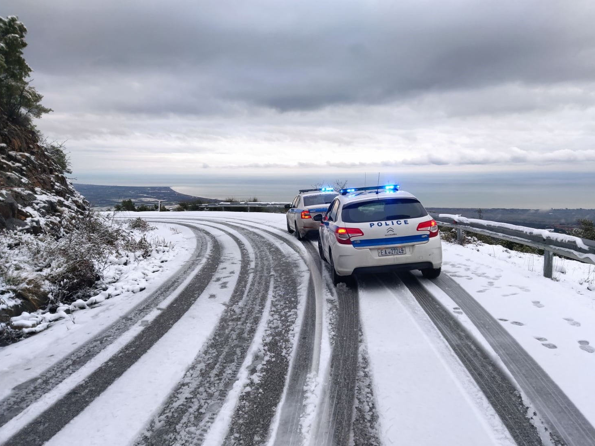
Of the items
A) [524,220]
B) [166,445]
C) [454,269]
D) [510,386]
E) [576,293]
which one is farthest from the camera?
[524,220]

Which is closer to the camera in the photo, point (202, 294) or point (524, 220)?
point (202, 294)

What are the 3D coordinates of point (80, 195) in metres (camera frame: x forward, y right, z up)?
(13.52, -8.10, 1.04)

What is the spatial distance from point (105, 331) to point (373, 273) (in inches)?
168

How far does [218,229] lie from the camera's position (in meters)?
15.9

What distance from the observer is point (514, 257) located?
9171 mm

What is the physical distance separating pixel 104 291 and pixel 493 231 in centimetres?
813

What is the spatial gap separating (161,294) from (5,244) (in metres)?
3.04

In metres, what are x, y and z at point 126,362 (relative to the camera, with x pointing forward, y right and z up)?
(3.87, -1.83, -1.50)

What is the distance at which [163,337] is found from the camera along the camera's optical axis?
4501 mm

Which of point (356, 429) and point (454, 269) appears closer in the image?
point (356, 429)

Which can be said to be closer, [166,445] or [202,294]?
[166,445]

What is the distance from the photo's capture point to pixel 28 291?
17.9 feet

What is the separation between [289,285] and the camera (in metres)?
6.69

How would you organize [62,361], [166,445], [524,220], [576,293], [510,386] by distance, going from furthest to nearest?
[524,220], [576,293], [62,361], [510,386], [166,445]

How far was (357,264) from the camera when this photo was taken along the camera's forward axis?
606 cm

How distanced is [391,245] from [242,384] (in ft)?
11.8

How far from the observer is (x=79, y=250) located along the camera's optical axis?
690cm

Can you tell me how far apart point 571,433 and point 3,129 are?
13.3 meters

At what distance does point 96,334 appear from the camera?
4.66 metres

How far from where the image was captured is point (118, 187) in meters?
38.6

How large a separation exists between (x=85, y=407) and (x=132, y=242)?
7.75 metres

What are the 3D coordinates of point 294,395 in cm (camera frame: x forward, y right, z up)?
(315, -3, -150)
